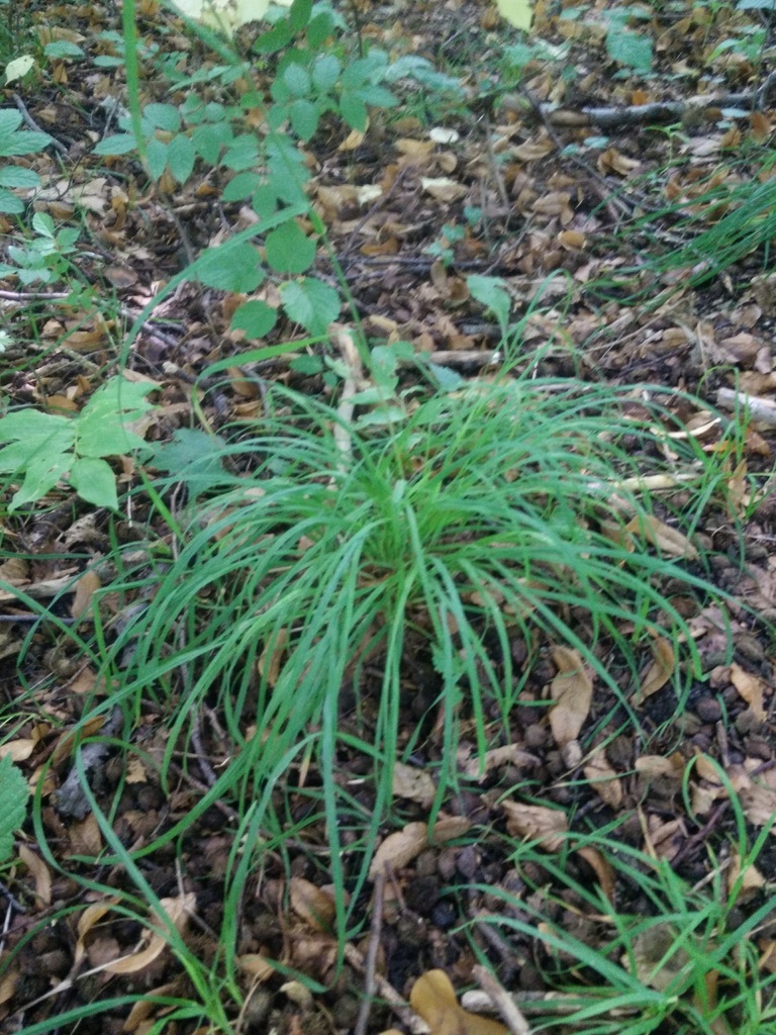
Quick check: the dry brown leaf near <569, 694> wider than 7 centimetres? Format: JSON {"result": false}
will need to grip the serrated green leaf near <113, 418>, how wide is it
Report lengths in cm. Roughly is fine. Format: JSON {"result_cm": 5}
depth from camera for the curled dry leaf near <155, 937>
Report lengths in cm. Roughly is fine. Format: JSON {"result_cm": 60}
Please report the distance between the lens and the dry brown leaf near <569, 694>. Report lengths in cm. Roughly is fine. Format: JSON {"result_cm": 68}
